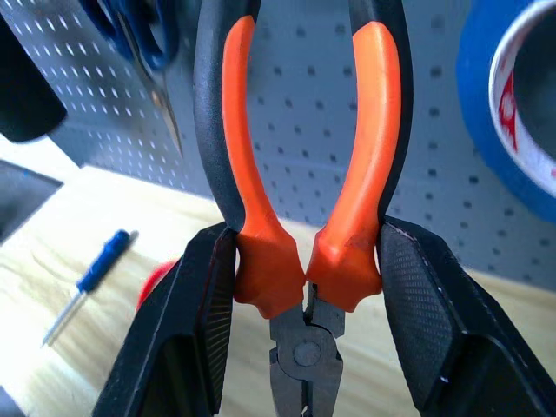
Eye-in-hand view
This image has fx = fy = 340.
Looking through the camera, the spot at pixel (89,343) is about 37 cm away.
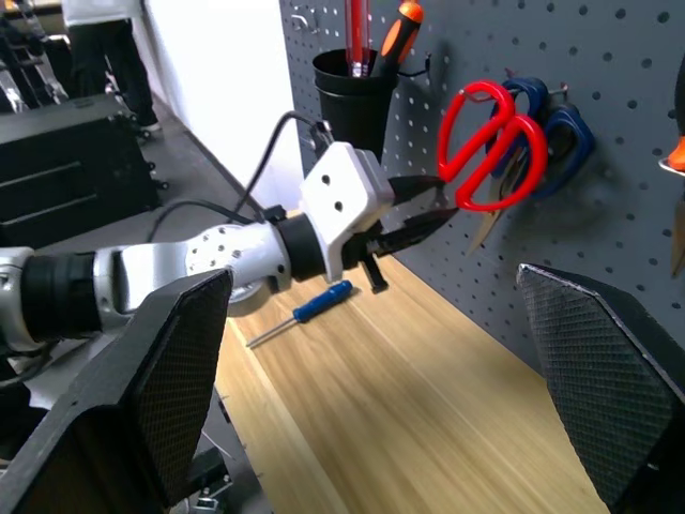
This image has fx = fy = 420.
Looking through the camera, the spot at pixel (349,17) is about 39 cm away.
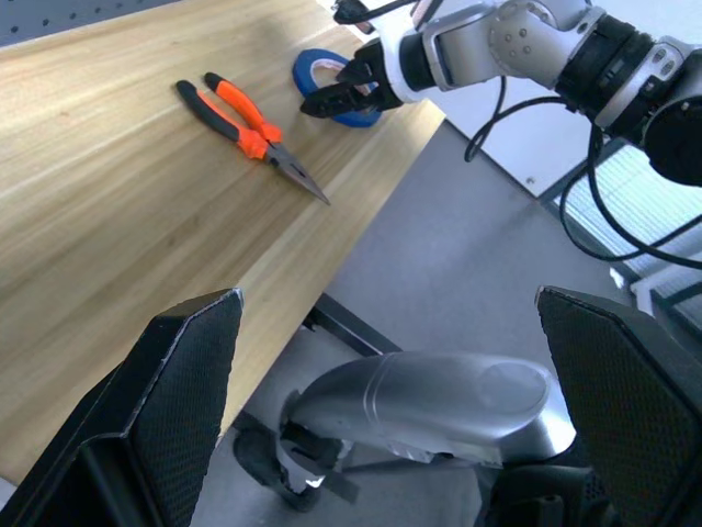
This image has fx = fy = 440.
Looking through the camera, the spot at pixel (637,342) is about 7 cm away.
